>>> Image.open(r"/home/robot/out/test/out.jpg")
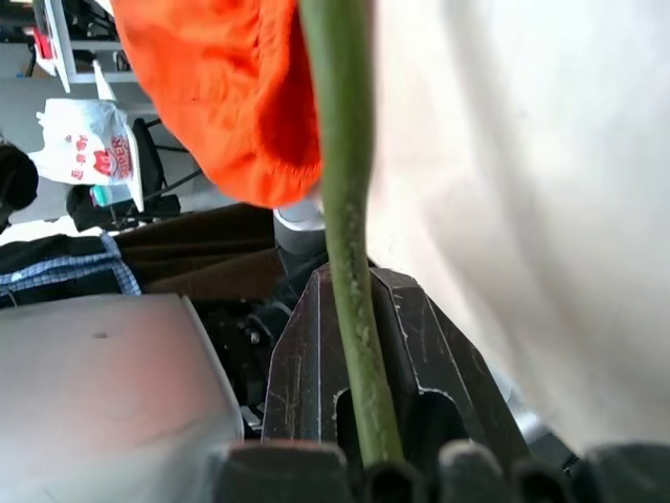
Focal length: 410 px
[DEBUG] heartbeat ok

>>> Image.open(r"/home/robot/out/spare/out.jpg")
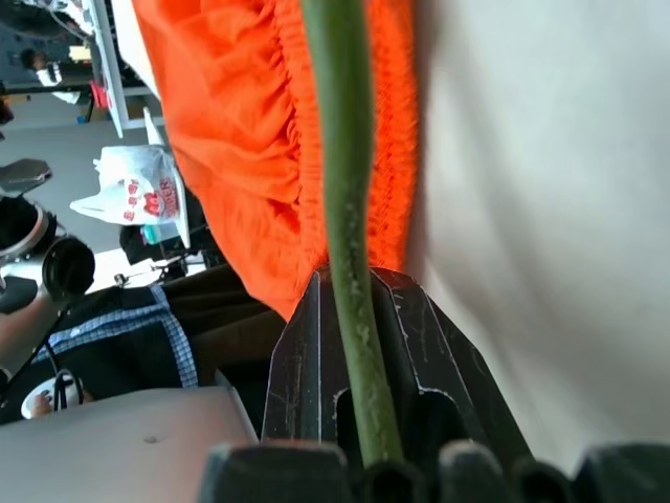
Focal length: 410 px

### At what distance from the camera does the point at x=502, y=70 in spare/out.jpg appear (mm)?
It's roughly 94 mm from the lens.

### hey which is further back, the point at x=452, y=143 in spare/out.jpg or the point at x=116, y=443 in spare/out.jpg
I'd go with the point at x=116, y=443 in spare/out.jpg.

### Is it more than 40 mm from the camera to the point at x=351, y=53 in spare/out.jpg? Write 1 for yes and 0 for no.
1

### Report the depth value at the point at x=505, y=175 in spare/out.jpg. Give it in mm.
About 102 mm.

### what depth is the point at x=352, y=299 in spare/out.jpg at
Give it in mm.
I'd say 67 mm.

